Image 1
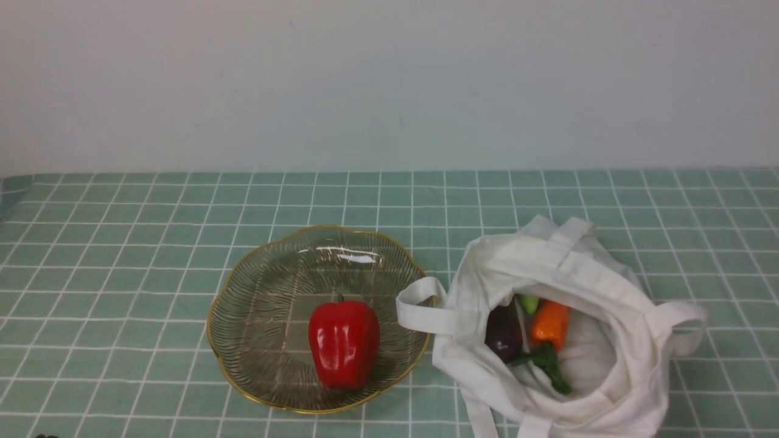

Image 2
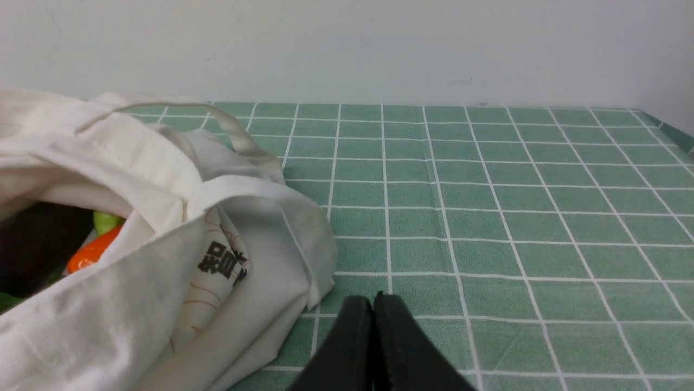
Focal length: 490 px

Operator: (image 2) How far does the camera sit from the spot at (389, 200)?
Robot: 45.0 centimetres
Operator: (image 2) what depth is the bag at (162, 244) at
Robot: 22.0 centimetres
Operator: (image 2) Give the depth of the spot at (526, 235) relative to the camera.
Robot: 41.4 centimetres
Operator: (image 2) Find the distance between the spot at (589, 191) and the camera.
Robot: 46.4 centimetres
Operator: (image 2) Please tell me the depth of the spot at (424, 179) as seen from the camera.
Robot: 47.8 centimetres
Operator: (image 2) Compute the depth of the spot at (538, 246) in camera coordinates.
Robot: 40.3 centimetres
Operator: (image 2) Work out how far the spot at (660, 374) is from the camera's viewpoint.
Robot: 31.0 centimetres
